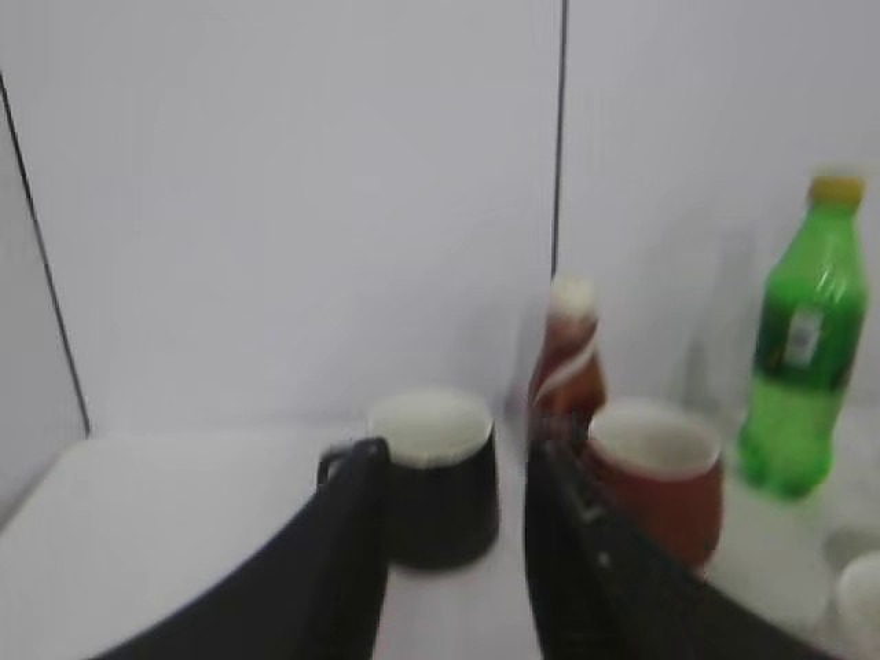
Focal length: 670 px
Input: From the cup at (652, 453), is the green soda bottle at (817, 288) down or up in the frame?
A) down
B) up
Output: B) up
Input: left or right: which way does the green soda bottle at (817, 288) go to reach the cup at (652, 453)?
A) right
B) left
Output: B) left
